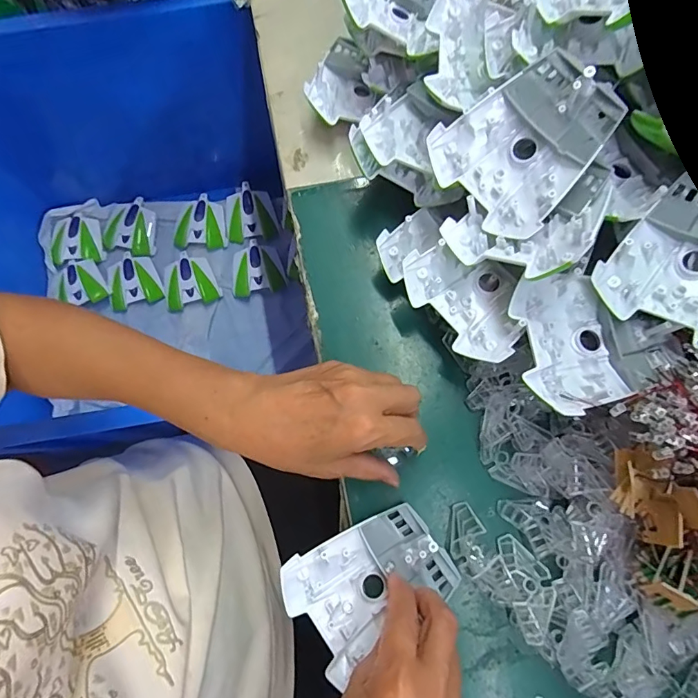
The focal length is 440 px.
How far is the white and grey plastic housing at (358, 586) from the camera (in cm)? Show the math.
Edges: (289, 616), (423, 520)
Real size ≈ 11.7 cm
Apparent size = √((423 - 289)² + (616 - 520)²) = 165 px
Depth = focal length × real size / apparent size = 440 × 11.7 / 165 = 31.2 cm
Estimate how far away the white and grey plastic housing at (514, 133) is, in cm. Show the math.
Edges: (483, 230), (620, 98)
Real size ≈ 13.2 cm
Apparent size = √((620 - 483)² + (230 - 98)²) = 190 px
Depth = focal length × real size / apparent size = 440 × 13.2 / 190 = 30.6 cm
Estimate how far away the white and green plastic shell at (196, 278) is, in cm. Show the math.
Edges: (183, 252), (183, 309)
Real size ≈ 10.1 cm
Apparent size = 309 - 252 = 57 px
Depth = focal length × real size / apparent size = 440 × 10.1 / 57 = 78.0 cm
